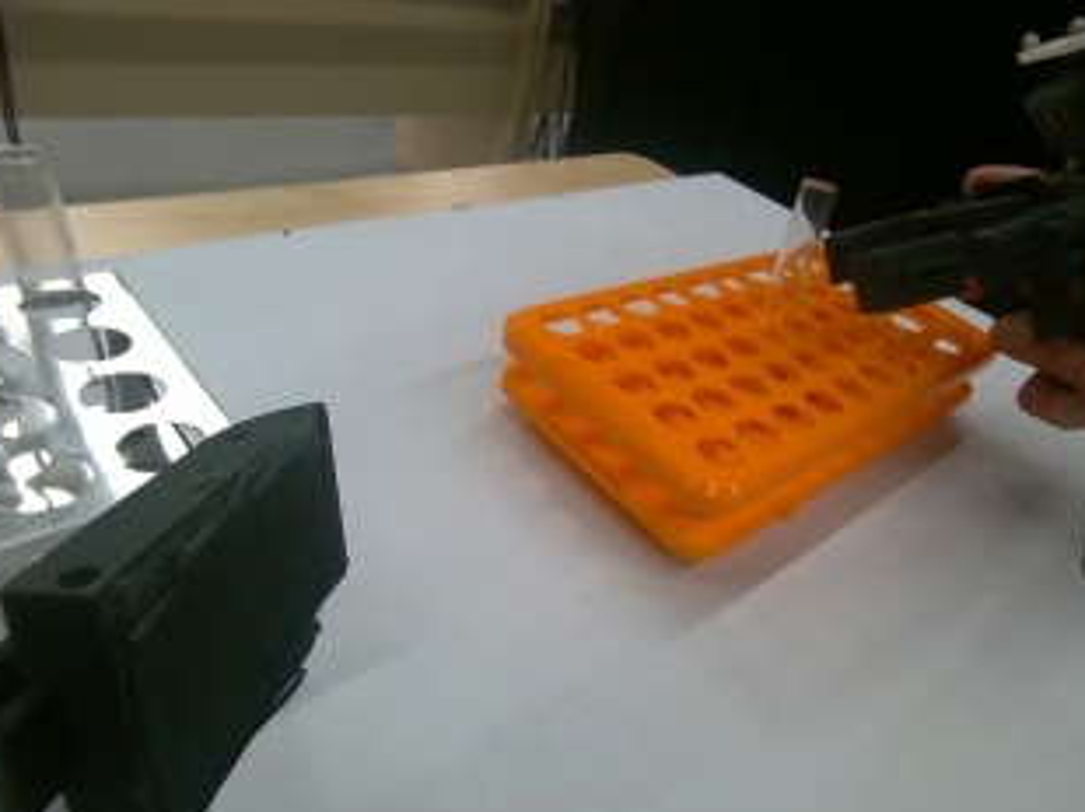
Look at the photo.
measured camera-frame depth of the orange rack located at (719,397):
30 cm.
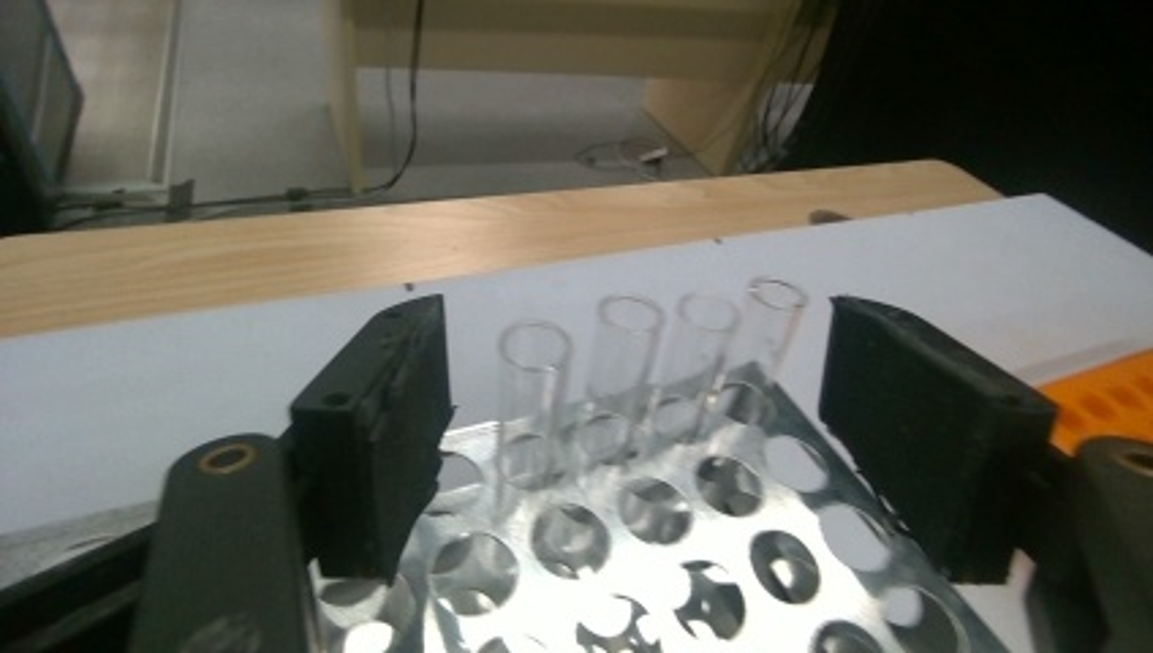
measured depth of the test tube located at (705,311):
15 cm.
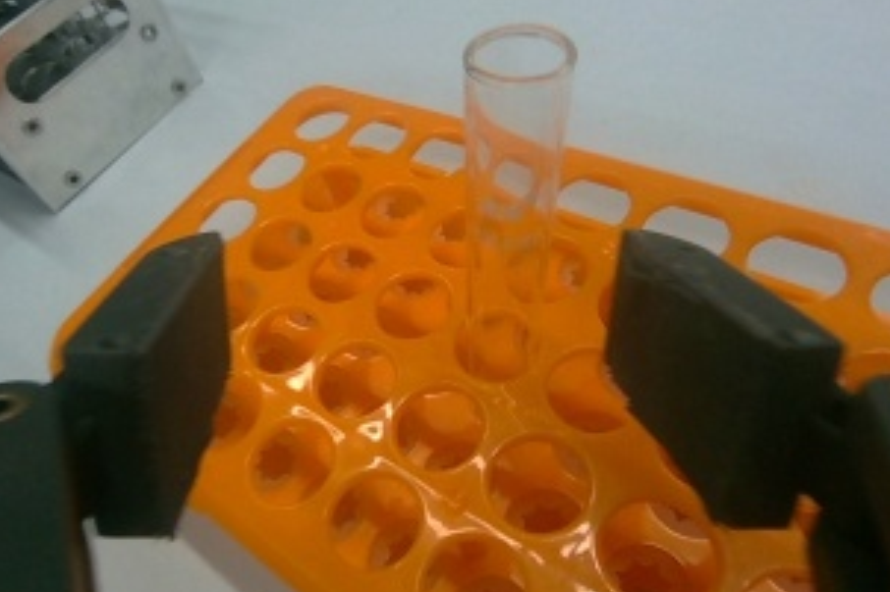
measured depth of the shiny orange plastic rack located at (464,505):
12 cm.
